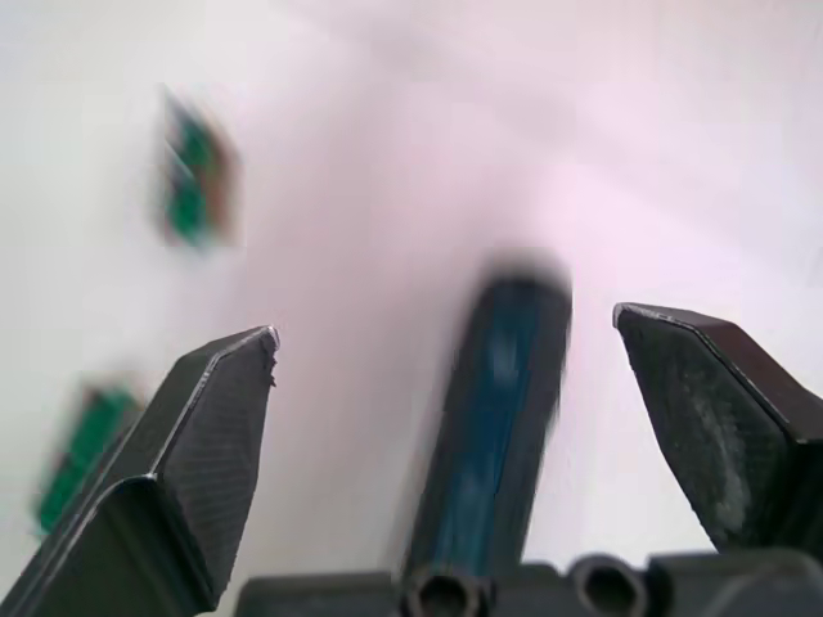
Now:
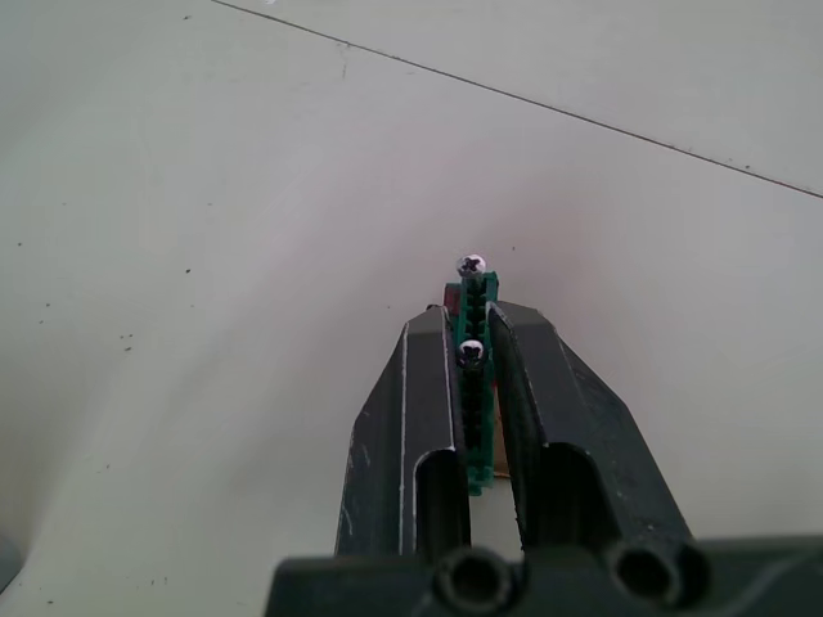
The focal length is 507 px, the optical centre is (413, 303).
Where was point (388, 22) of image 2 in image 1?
out of view
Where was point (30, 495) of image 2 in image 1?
out of view
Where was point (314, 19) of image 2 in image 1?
out of view
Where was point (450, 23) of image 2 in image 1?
out of view
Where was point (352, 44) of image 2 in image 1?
out of view
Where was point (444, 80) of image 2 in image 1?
out of view
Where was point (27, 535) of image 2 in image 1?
out of view
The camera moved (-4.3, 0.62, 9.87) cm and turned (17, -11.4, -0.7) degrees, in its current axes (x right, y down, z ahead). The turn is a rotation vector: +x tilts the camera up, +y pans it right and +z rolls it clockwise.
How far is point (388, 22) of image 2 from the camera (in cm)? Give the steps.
In image 1: out of view, so can't triangulate
Depth by eye ≈ 17.8 cm
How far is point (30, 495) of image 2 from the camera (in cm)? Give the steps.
In image 1: out of view, so can't triangulate
Depth by eye ≈ 11.0 cm
